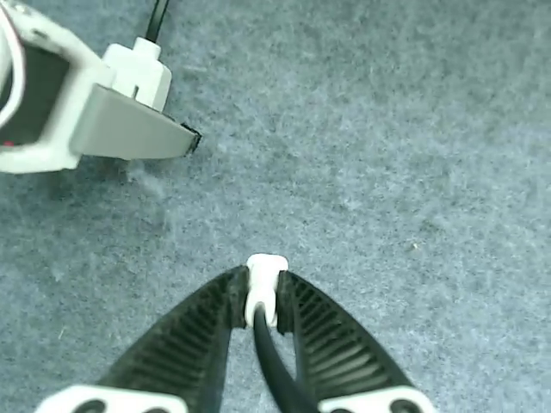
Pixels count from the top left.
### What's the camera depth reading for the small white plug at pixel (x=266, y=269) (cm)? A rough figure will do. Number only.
14

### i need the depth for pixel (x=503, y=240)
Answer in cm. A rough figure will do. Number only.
21

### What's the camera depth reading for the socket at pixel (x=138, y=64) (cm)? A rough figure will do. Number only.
18

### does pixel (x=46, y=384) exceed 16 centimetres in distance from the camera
yes

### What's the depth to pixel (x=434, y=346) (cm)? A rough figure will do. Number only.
22

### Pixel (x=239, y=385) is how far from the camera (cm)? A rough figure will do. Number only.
22

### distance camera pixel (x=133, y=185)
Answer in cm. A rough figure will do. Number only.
21

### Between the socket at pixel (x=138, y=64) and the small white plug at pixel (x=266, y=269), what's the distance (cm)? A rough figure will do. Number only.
12

